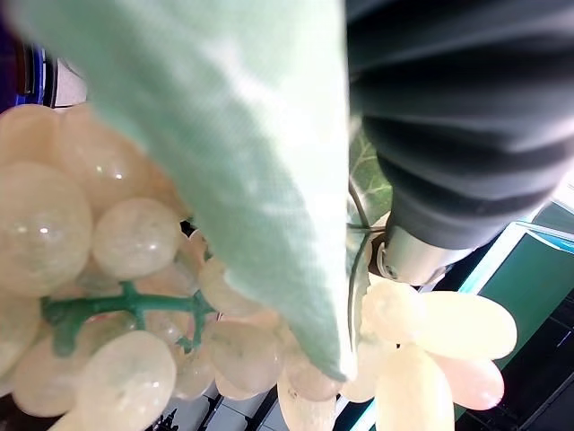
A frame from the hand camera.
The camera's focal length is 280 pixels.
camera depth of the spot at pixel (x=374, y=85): 2.0 inches.
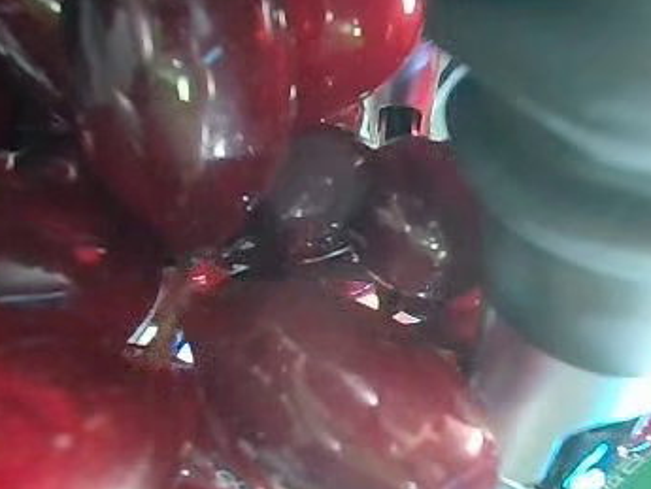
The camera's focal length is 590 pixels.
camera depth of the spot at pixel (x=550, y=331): 2.6 inches.
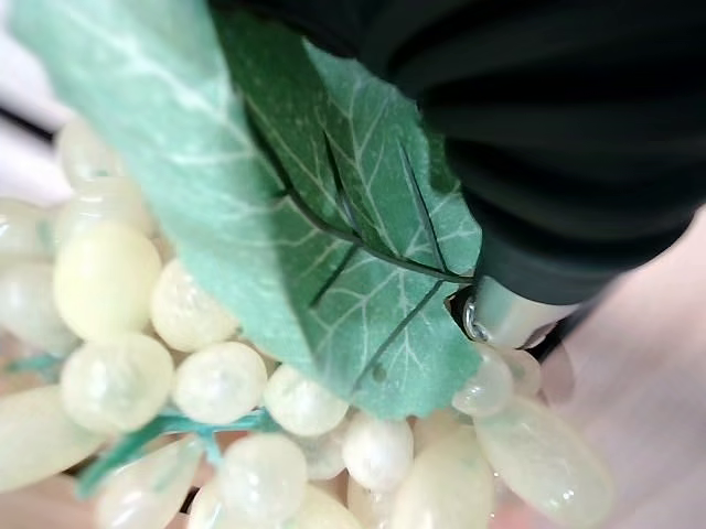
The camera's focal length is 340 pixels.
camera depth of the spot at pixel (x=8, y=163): 5.4 inches.
